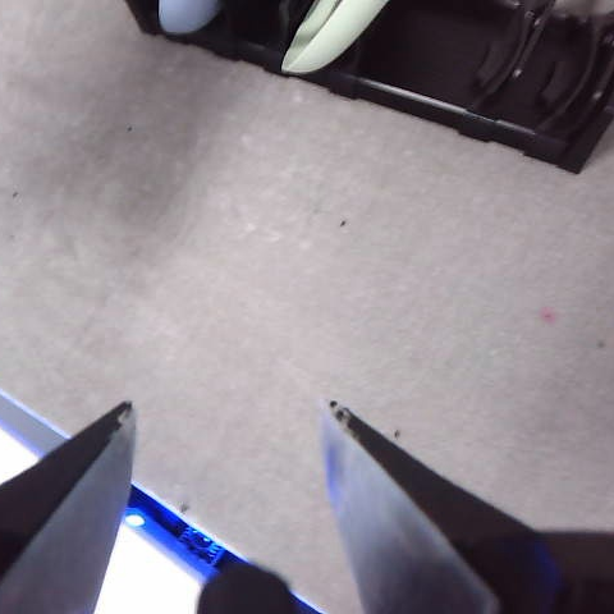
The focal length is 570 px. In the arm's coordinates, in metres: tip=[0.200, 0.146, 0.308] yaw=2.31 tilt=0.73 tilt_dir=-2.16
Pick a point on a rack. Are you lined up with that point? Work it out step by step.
Rack: pixel (459, 76)
Going straight down, the gripper lands at: (321, 478)
Offset right in the image ~ 0.122 m
Offset up in the image ~ 0.309 m
Image right, in the arm's axes = (cos(yaw), sin(yaw)) = (cos(2.31), sin(2.31)) = (-0.674, 0.739)
Image up, in the arm's axes = (-sin(yaw), cos(yaw)) = (-0.739, -0.674)
Move = offset right * image right + offset up * image up = 0.122 * (-0.674, 0.739) + 0.309 * (-0.739, -0.674) = (-0.311, -0.118) m
New position = tip + move = (0.200, 0.146) + (-0.311, -0.118) = (-0.111, 0.028) m
Length of the move = sqrt((-0.311)**2 + (-0.118)**2) = 0.333 m
Lined up (within 0.02 m)? 0.333 >= 0.02, so no
